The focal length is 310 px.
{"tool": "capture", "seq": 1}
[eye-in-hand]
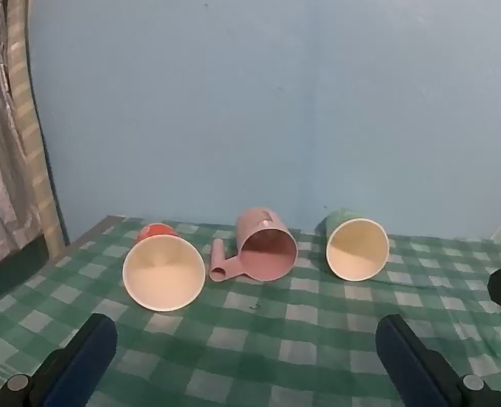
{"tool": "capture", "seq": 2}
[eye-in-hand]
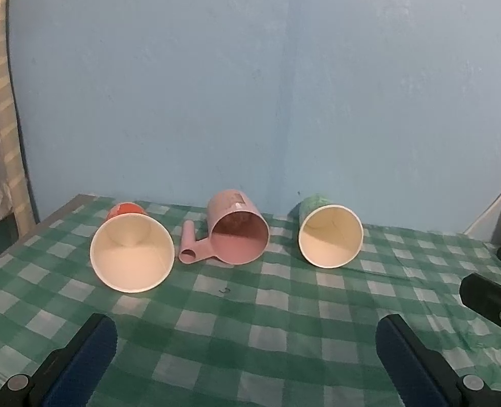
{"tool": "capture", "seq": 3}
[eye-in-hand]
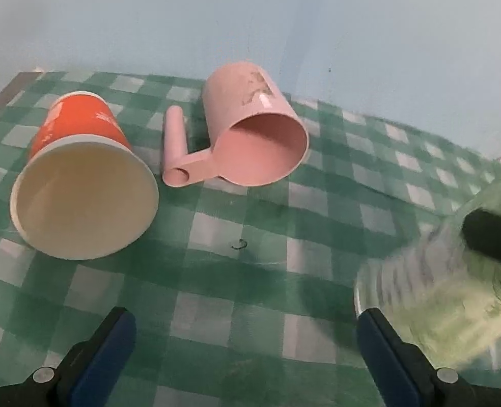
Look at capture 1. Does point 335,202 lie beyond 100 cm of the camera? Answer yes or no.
No.
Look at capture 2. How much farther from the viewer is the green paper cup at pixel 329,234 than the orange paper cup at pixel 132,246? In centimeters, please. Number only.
12.0
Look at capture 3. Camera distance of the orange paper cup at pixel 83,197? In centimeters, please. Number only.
17.6
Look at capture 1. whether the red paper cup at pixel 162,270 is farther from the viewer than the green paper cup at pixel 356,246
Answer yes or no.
No.
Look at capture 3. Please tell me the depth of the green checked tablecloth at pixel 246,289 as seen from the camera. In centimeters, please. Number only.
19.7
